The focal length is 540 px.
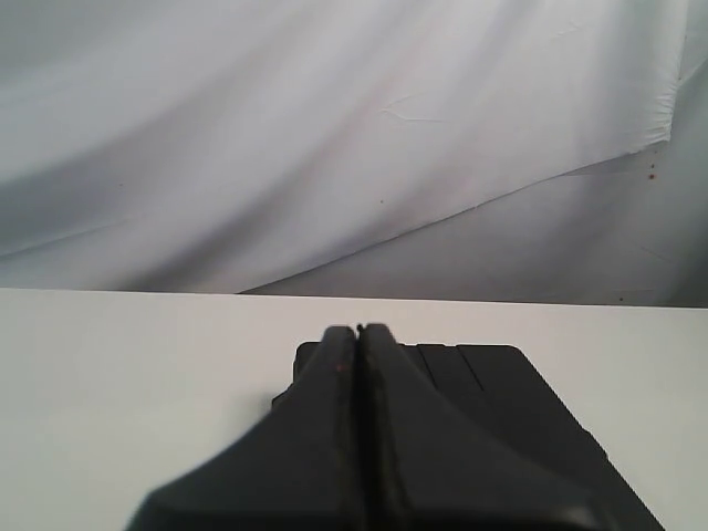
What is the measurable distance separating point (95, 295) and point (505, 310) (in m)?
0.518

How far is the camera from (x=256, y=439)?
7.2cm

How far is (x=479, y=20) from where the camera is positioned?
2.763ft

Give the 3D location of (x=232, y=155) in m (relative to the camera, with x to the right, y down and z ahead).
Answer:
(-0.179, -0.129, 0.819)

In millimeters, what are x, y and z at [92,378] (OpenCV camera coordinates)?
(-240, 127, 507)

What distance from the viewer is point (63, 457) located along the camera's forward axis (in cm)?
41.0

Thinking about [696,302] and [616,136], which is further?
[696,302]

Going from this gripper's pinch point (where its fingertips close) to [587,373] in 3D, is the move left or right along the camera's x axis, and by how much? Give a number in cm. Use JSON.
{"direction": "right", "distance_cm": 25.0}

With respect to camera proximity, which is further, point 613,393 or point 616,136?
point 616,136

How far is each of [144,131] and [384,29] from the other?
379 mm

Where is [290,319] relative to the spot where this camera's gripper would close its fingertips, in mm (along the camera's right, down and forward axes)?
(-75, 61, 528)

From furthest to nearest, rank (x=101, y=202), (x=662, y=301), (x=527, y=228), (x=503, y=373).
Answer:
(x=662, y=301) > (x=527, y=228) > (x=101, y=202) > (x=503, y=373)

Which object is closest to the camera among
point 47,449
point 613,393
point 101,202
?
point 47,449

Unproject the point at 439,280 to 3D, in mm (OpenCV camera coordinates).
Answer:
(162, 73, 1009)

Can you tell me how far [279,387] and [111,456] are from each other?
15.2 cm

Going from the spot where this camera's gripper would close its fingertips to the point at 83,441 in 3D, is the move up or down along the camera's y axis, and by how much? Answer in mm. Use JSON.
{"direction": "down", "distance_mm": 124}

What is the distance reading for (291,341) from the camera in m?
0.599

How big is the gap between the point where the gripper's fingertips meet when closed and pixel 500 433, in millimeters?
313

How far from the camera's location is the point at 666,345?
668mm

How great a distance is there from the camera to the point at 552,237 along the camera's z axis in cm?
102.4

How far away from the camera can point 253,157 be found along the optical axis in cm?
82.9

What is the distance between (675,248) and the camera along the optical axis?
1.080m

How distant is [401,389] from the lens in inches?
3.43

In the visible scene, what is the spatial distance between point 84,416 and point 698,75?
1.049m

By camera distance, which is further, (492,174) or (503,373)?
(492,174)

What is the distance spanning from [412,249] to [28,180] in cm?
60.1

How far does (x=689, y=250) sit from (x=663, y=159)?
8.43 inches
